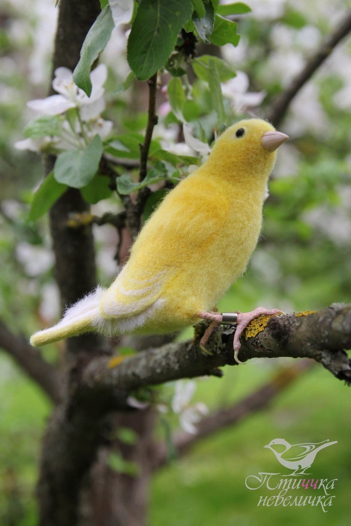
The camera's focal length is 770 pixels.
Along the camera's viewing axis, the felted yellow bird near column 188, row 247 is 0.317 m out.
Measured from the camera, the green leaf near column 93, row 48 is 0.301 m away.
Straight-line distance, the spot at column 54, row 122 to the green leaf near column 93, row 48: 0.093 m.
